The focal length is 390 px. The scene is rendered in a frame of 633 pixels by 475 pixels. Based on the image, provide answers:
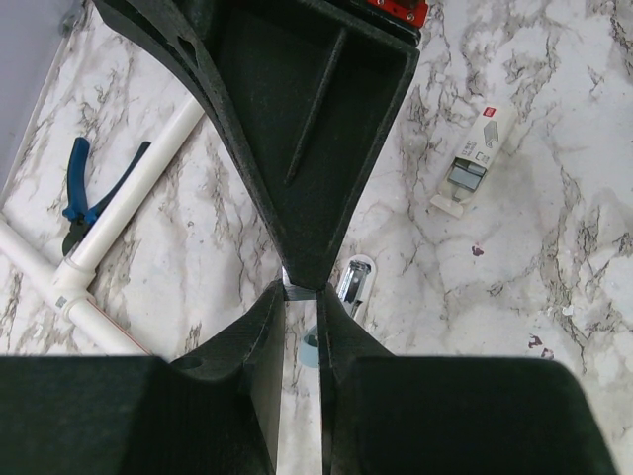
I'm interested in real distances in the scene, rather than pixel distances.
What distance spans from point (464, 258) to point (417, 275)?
0.040 meters

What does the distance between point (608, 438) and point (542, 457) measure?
0.313 meters

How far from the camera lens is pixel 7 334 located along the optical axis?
43.1cm

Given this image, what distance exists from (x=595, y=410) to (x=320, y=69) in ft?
0.965

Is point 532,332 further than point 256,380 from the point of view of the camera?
Yes

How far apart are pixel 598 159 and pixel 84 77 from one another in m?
0.599

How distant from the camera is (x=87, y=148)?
1.544 feet

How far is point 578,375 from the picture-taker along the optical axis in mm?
273

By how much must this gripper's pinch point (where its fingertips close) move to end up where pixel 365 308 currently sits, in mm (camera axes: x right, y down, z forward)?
(45, 37, 179)

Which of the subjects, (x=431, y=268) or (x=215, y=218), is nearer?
(x=431, y=268)

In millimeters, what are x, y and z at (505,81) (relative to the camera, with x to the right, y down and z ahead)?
(168, -145, 347)

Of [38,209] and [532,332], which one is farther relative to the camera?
[38,209]

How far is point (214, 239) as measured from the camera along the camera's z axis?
1.274 ft

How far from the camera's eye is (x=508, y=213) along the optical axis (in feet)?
1.037

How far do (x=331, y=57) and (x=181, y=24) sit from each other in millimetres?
42

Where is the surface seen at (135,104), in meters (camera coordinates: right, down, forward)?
(-0.227, -0.169, 0.473)

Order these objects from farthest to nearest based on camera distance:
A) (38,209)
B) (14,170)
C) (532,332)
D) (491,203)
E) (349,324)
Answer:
(14,170) → (38,209) → (491,203) → (532,332) → (349,324)

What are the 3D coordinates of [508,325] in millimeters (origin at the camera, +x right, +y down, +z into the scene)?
(144, 63, 294)

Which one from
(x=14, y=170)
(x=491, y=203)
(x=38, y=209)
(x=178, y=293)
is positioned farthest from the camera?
(x=14, y=170)

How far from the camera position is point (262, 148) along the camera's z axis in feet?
0.385

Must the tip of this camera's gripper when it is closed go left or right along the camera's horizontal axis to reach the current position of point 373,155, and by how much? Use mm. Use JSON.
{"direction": "right", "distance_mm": 24}

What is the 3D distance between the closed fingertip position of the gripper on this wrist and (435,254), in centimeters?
20.3

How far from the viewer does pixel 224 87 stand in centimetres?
10.8

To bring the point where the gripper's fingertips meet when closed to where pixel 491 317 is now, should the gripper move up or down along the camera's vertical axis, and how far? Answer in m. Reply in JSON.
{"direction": "down", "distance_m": 0.039}

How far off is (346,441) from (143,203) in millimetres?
431

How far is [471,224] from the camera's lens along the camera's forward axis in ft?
1.056

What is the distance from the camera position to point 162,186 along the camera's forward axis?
1.395ft
